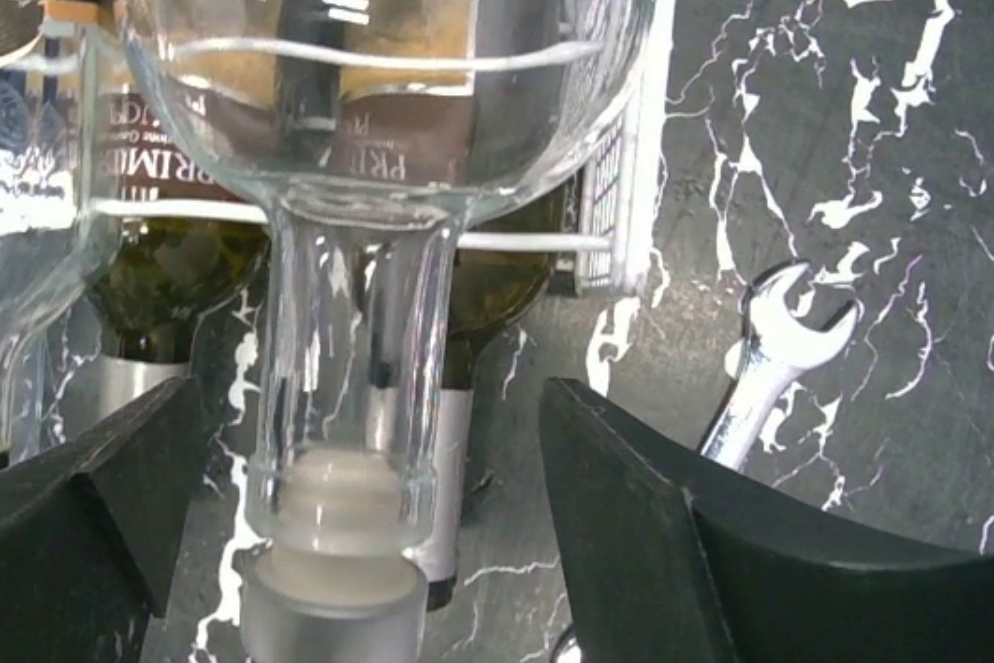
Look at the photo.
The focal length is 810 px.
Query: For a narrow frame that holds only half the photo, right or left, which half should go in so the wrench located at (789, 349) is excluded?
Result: left
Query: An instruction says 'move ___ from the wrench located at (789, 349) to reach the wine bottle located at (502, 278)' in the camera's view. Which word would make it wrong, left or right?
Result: right
